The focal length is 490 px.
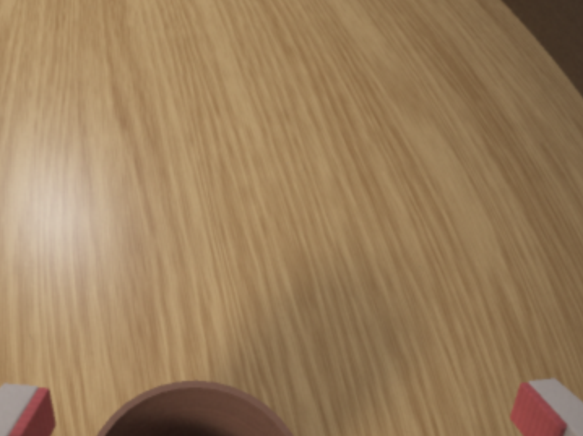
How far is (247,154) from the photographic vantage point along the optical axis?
39.0cm

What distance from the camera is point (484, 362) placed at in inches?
12.86

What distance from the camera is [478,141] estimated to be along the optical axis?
450 millimetres

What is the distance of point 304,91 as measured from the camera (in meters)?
0.444

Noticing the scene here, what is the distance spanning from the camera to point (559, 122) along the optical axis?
0.502m

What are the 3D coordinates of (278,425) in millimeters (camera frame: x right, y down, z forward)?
(-4, 85, 190)

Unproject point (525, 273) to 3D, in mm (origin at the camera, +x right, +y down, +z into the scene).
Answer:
(194, 40, 376)

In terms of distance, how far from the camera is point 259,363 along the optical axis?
0.299m

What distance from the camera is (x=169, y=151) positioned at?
1.246 feet

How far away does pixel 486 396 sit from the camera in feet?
1.025

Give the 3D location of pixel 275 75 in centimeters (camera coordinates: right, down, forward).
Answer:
(-1.3, -13.4, 45.0)

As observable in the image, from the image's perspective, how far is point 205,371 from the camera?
0.290m
